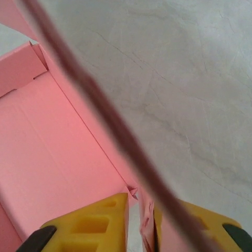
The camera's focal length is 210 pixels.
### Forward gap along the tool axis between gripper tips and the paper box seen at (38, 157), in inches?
3.4 inches or so.

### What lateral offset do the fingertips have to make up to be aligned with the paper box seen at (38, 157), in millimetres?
That's 91 millimetres left.

